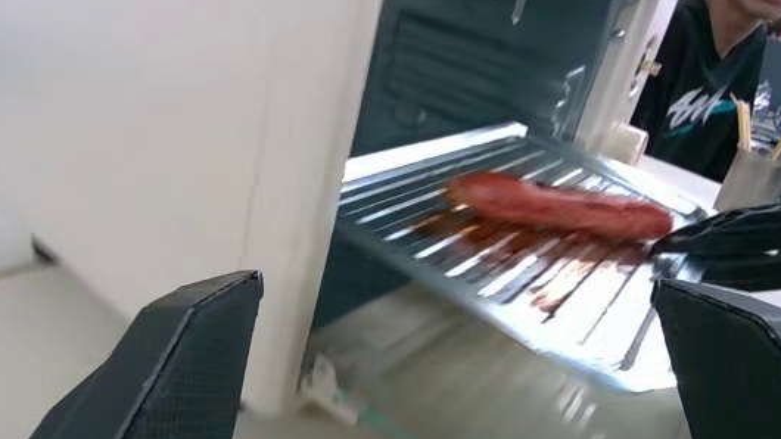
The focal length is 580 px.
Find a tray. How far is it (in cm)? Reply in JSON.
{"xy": [568, 293], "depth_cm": 24.1}
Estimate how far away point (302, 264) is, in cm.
17.3
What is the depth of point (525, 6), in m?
0.40
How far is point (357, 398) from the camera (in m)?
0.21
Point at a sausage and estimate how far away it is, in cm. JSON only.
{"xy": [498, 196], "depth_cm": 28.4}
